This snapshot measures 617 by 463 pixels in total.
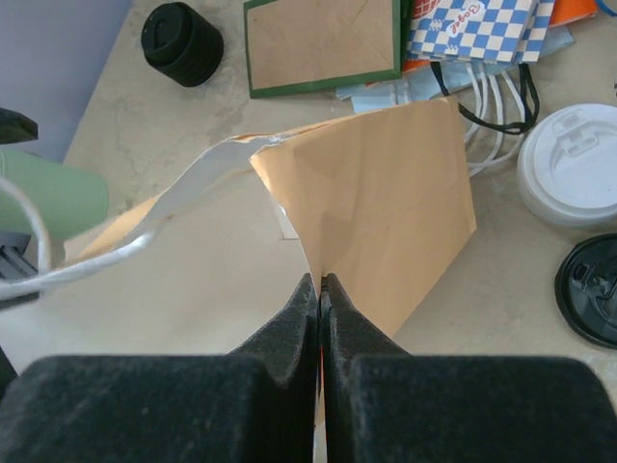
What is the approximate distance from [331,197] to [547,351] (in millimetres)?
283

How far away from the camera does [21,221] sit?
1.747 ft

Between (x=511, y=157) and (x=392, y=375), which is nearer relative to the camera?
(x=392, y=375)

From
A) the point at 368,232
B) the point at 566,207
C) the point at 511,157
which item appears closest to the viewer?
the point at 368,232

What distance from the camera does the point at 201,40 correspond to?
0.53m

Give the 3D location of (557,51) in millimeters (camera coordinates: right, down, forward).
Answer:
(224, -162, 367)

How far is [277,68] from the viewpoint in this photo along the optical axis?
1.577 ft

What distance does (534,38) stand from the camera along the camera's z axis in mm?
347

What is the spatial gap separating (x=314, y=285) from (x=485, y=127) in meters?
0.32

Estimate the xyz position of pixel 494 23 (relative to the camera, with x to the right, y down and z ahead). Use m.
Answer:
(0.160, -0.180, 0.356)

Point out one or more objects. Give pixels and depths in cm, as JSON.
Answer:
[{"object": "black-lidded cup", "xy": [182, 43], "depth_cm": 51.3}, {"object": "white-lidded cup", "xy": [585, 164], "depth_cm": 30.2}, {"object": "green folder", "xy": [321, 43], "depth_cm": 43.5}]

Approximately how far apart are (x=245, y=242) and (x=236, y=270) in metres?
0.02

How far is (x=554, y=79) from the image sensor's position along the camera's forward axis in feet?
1.20

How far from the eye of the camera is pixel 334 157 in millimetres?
159

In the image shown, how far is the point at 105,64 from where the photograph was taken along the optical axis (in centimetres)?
67.5

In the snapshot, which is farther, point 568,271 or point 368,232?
point 568,271

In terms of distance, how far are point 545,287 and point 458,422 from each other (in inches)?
14.40

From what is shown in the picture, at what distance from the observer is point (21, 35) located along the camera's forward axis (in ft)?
1.99
